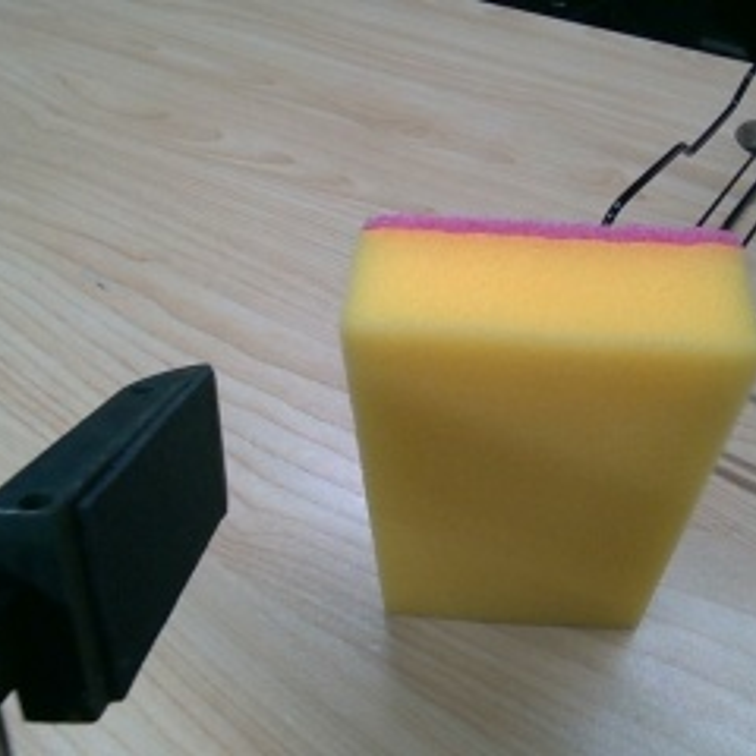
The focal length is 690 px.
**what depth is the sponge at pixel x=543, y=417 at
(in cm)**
12.3

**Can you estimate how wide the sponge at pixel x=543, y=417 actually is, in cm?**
6.7

